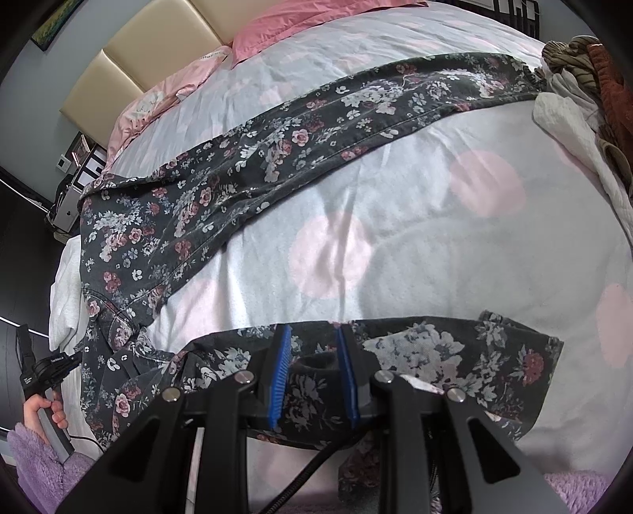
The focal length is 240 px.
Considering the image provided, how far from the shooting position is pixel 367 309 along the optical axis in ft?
0.590

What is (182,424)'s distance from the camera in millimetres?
57

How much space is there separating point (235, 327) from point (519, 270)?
0.250 m

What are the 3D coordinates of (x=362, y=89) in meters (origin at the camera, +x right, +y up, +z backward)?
(0.066, 0.240, -0.258)

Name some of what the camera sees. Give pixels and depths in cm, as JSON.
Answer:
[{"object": "floral jeans", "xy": [222, 185], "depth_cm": 26.9}, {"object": "polka-dot duvet", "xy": [395, 245], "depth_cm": 18.6}]

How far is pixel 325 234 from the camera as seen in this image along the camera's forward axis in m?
0.214

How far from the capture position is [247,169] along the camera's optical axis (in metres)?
0.261

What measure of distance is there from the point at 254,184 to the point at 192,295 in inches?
5.64

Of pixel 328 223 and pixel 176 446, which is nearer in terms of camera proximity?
pixel 176 446

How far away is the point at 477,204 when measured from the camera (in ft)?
0.551

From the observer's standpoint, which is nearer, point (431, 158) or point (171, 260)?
point (431, 158)

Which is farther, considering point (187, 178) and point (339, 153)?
point (187, 178)

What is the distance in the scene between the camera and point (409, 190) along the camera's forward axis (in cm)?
19.5

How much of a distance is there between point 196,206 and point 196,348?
6.82 inches

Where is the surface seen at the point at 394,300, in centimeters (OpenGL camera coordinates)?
(6.0, -2.4, -17.3)

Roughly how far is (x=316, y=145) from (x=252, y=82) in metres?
0.307

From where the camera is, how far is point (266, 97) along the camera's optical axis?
0.324m

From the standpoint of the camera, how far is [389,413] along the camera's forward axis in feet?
0.202
